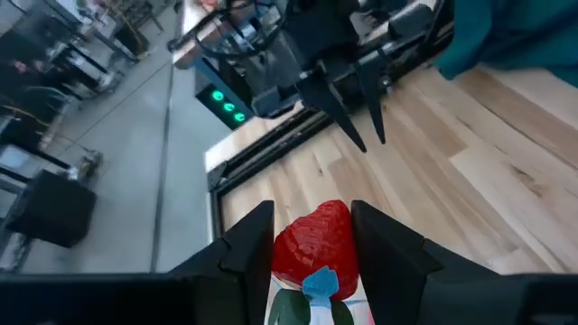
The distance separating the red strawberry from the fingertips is 1.6 centimeters.
